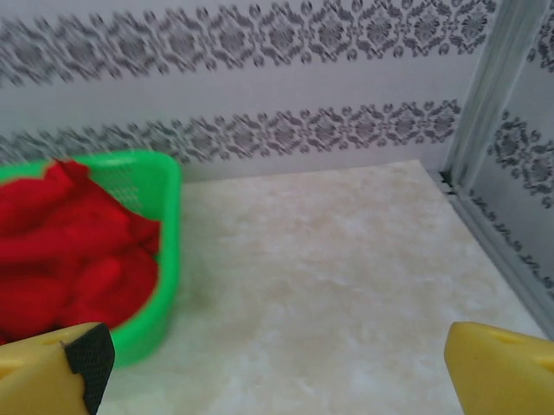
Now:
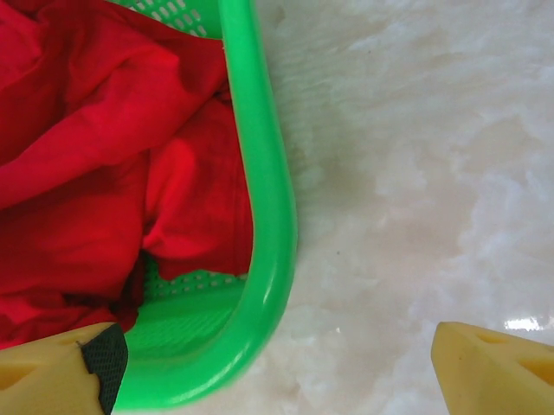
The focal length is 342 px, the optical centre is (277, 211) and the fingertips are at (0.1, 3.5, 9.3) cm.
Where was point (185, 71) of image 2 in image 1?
[130, 226]
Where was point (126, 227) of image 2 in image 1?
[55, 298]
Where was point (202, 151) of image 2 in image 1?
[125, 267]
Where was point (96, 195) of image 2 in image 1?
[42, 274]
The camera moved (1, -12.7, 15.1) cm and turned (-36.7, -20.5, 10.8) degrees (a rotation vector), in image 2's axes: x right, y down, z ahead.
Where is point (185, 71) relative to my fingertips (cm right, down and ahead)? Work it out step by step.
Same point in image 1: (130, 226)
Lens distortion: small
Corrected for the turn = (130, 226) rotated by (36.7, 20.5, -10.8) degrees = (234, 8)
Disparity in y = 8 - 71 = -63 px
Pixels from centre = 8 - 211 = -203 px
Depth = (focal length · move down - pixels from centre · move ahead) / disparity = (342 · (-12.7) - (-203) · 15.1) / (-63) = (-4343.4 - (-3065.3)) / (-63) = -1278.1 / (-63) = 20.3 cm
Right of the camera = (x - centre x) · depth / focal length = (185 - 277) · 20.3 / 342 = -5.5 cm
Down from the camera = (y - centre y) · depth / focal length = (71 - 211) · 20.3 / 342 = -8.3 cm
Offset = (right, down, depth) - fingertips = (-5.5, -8.3, 20.3) - (0.1, 3.5, 9.3) = (-5.6, -11.8, 11.0) cm
Would closing now pinch that exact spot? no
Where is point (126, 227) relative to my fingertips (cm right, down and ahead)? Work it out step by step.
Same point in image 1: (55, 298)
Lens distortion: small
Corrected for the turn = (55, 298) rotated by (36.7, 20.5, -10.8) degrees = (198, 98)
Disparity in y = 98 - 227 = -129 px
Pixels from centre = 98 - 211 = -113 px
Depth = (focal length · move down - pixels from centre · move ahead) / disparity = (342 · (-12.7) - (-113) · 15.1) / (-129) = (-4343.4 - (-1706.3)) / (-129) = -2637.1 / (-129) = 20.4 cm
Right of the camera = (x - centre x) · depth / focal length = (126 - 277) · 20.4 / 342 = -9.0 cm
Down from the camera = (y - centre y) · depth / focal length = (227 - 211) · 20.4 / 342 = 1.0 cm
Offset = (right, down, depth) - fingertips = (-9.0, 1.0, 20.4) - (0.1, 3.5, 9.3) = (-9.1, -2.5, 11.1) cm
Would closing now pinch that exact spot? no
